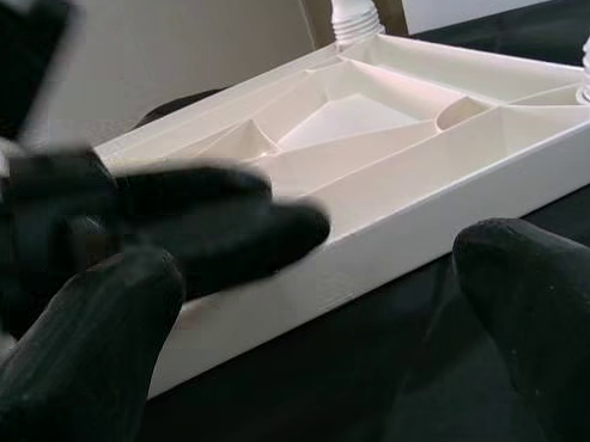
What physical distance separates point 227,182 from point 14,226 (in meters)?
0.08

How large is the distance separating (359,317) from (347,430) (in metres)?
0.05

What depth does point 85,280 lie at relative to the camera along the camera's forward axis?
78mm

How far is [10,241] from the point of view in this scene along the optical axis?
0.13m

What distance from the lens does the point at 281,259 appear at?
0.17 meters

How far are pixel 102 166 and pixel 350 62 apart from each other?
1.046ft

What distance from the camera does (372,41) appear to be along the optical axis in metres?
0.45

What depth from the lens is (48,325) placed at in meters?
0.07

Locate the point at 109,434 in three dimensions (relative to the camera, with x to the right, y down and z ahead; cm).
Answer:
(-2.6, 3.0, 6.7)

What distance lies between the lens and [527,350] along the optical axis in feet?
0.25

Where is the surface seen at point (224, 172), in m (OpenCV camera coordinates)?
(-0.027, -0.019, 0.185)

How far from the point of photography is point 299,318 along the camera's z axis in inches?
8.12

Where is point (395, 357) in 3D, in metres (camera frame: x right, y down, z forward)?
(0.037, 0.051, 0.182)

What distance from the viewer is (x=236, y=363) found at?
0.673ft

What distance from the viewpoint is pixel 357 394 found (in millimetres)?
175

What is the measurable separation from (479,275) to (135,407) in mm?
66

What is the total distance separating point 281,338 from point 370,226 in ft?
0.20
